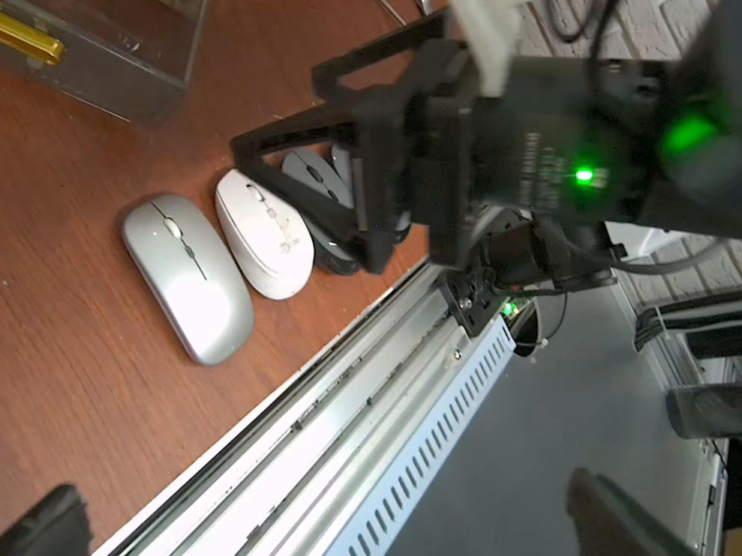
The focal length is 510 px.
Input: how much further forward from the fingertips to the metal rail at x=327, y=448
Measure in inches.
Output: Close to 7.8 in.
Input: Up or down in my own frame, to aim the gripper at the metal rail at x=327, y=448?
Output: You'd move down.
